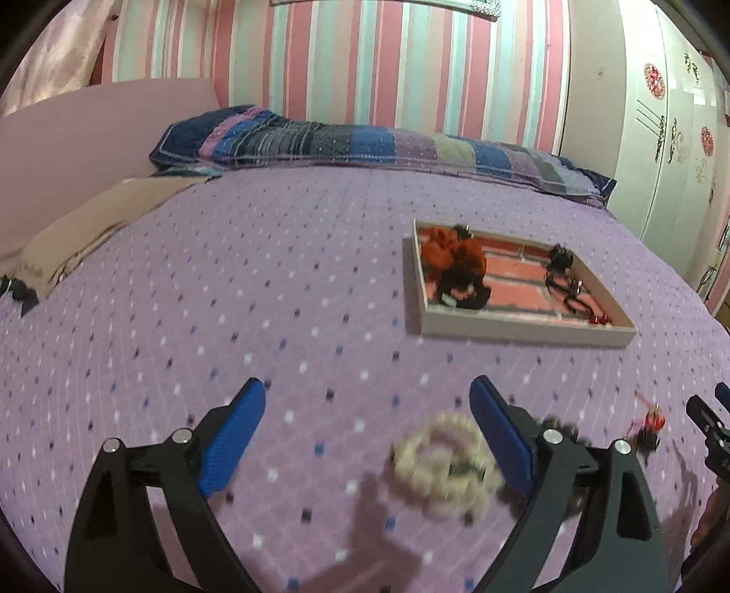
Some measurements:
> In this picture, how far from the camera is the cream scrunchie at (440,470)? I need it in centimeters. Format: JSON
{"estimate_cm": 14.9}
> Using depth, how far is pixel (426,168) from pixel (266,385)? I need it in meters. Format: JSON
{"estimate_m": 0.984}
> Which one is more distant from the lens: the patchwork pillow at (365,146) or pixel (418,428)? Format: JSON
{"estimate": "patchwork pillow at (365,146)"}
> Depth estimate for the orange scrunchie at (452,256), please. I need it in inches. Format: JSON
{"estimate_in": 13.9}
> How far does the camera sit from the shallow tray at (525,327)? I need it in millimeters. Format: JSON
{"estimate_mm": 263}
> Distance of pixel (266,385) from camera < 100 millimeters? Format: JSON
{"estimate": false}
